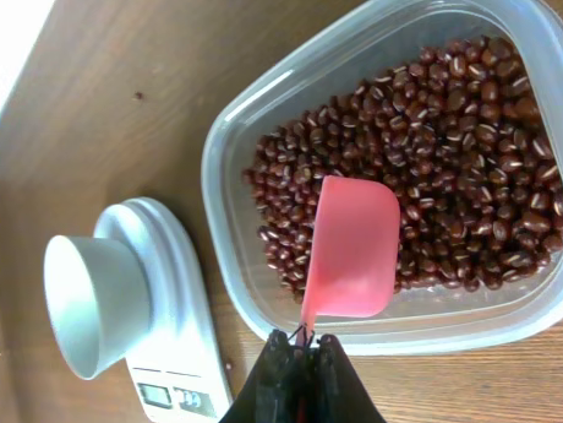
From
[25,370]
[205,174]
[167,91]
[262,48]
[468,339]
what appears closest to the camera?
[468,339]

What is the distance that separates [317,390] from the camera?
72mm

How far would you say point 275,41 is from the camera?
26.2 centimetres

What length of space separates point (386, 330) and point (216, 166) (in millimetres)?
112

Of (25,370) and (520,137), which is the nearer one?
(520,137)

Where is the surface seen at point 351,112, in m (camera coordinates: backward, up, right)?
(-0.171, 0.043, 0.031)

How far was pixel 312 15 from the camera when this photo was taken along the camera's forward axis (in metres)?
0.238

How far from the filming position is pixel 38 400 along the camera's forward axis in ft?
2.675

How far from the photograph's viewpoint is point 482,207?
0.457 feet

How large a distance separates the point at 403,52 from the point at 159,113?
10.96 inches

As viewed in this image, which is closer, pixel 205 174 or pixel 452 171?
pixel 452 171

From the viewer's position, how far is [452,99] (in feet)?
0.459

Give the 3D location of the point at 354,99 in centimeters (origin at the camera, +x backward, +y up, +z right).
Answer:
(-16.7, 4.8, 3.1)

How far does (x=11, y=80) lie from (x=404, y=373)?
744 millimetres

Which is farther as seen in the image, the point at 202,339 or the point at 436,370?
the point at 202,339

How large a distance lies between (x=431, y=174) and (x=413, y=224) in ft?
0.073

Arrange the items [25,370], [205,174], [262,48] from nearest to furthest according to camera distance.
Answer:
[205,174] < [262,48] < [25,370]

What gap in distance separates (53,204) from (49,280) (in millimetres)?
281

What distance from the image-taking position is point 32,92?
625 millimetres

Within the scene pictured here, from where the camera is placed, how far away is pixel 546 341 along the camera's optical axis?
167 mm

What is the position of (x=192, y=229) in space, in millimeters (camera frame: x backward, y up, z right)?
(-356, -16, -77)

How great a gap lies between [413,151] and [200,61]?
0.226 m

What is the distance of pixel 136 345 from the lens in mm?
342
